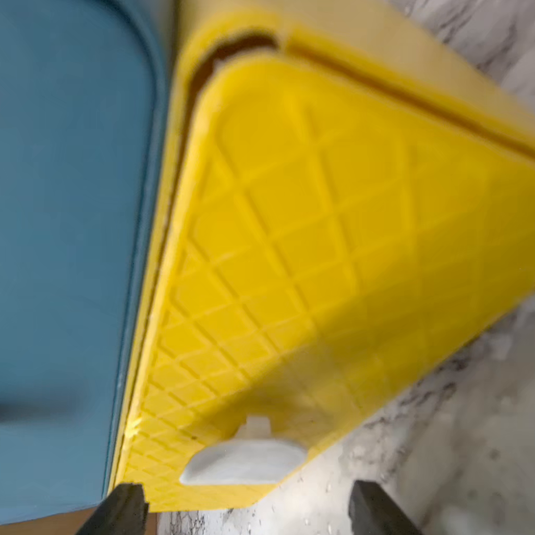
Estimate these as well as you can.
L/R offset to the yellow drawer @ (328, 239) from the tips, in cm?

right by 1.3

Where is the yellow drawer @ (328, 239) vertically relative to where my hand is pointing, in the wrist camera image, in cm?

up by 7.3

